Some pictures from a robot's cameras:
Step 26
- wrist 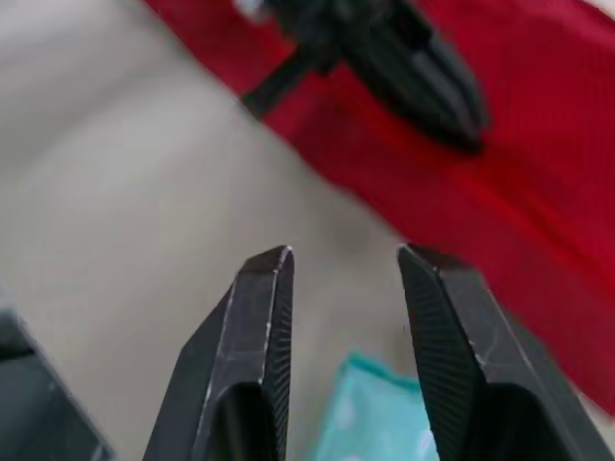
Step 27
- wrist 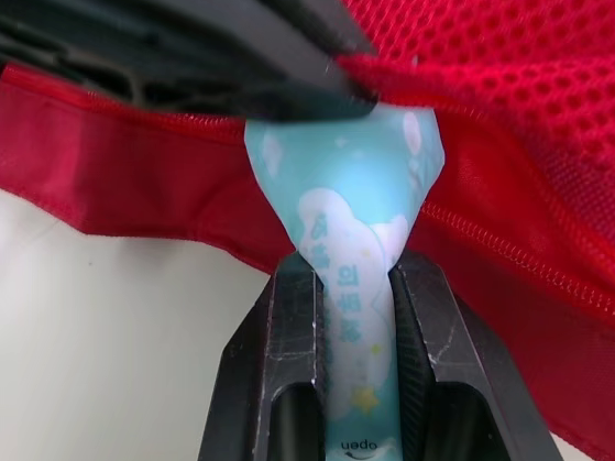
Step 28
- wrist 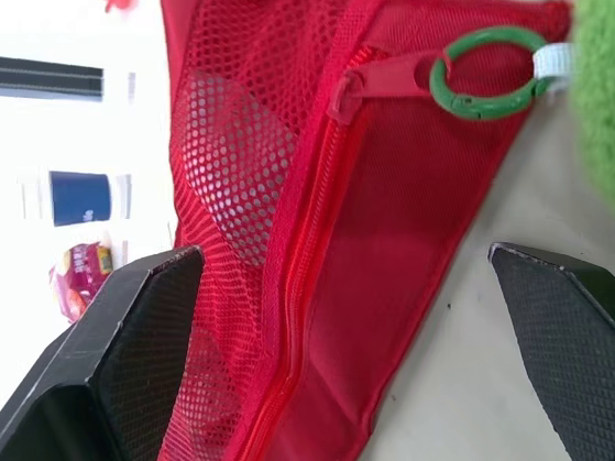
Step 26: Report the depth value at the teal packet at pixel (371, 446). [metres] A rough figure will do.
Around 0.16 m.

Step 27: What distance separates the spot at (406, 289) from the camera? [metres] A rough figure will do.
Around 0.07 m.

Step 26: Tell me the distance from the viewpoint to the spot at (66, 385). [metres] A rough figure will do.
It's about 0.19 m away.

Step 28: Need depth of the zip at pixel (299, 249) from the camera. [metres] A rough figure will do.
Depth: 0.11 m.

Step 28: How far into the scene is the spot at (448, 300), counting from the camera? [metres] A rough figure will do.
The camera is 0.11 m from the spot at (448, 300).

